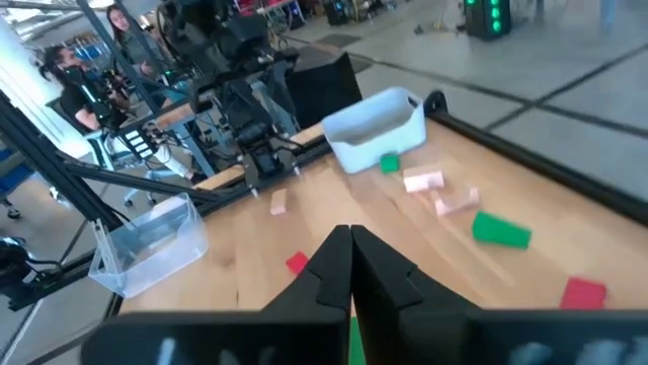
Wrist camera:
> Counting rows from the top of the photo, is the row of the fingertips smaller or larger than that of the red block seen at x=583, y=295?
smaller
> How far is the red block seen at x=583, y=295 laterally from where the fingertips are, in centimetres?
right: 25.0
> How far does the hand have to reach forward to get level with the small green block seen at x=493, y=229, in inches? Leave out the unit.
10.6
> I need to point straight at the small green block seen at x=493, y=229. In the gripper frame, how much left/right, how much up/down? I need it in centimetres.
right: 20.7; down: 14.9
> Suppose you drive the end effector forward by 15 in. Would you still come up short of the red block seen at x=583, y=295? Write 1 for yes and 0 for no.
0
